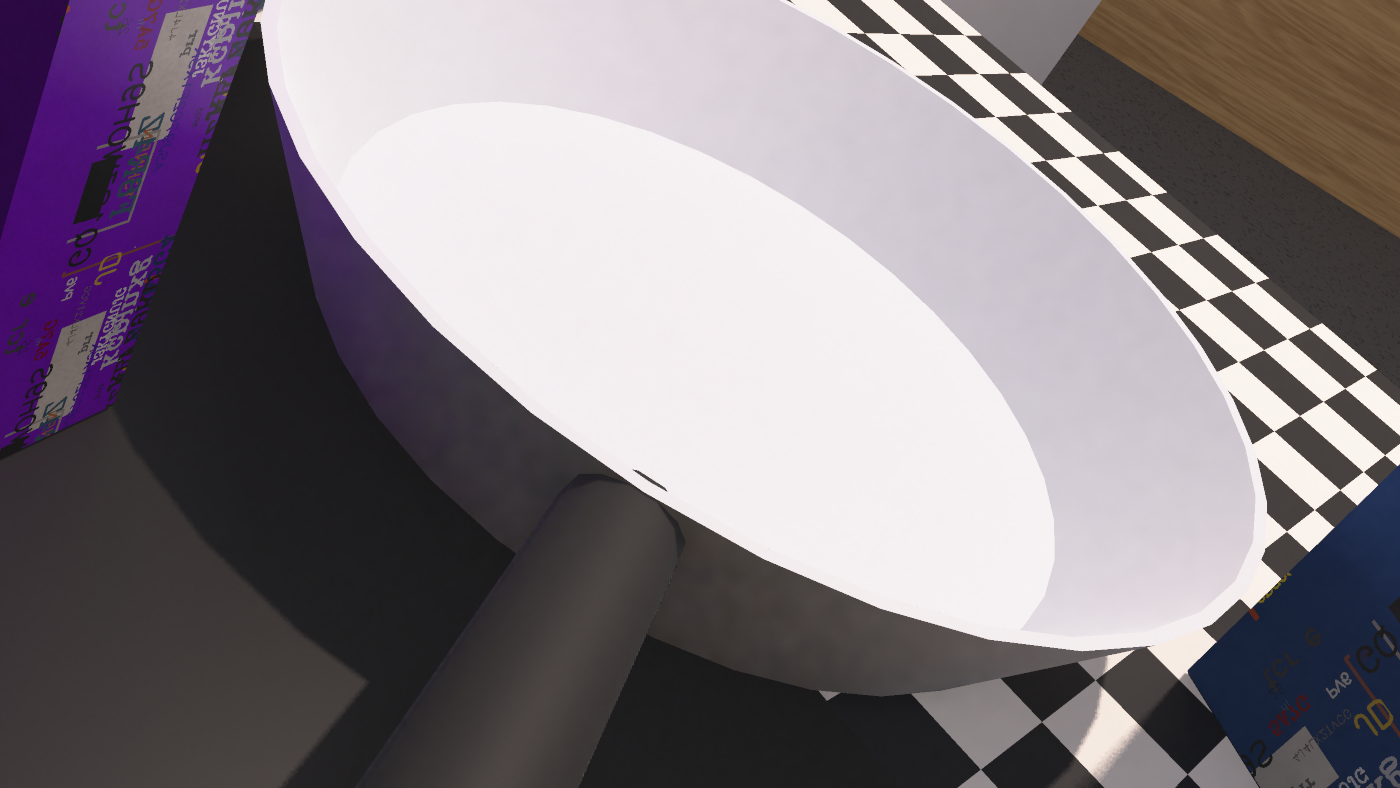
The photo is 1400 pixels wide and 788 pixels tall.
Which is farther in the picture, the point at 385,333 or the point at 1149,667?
the point at 1149,667

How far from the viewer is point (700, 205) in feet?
1.317

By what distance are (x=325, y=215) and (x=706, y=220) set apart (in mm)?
159

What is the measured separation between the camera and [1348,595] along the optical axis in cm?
32.5

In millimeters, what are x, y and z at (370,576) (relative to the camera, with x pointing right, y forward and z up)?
(-55, 253, -30)

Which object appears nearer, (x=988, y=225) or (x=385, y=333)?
(x=385, y=333)

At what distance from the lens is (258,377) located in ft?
0.903

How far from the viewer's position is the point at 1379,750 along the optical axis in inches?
12.33

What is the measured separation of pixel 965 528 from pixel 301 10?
7.15 inches

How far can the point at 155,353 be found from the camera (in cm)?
26.7

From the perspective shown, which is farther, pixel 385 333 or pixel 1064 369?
pixel 1064 369

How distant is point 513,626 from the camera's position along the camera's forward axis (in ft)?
0.607

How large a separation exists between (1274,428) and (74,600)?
1.282 ft

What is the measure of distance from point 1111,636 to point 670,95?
216 millimetres

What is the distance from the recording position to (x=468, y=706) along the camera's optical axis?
0.549ft

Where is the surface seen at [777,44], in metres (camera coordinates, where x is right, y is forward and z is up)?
(0.022, 0.426, 0.098)

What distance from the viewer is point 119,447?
0.810 ft
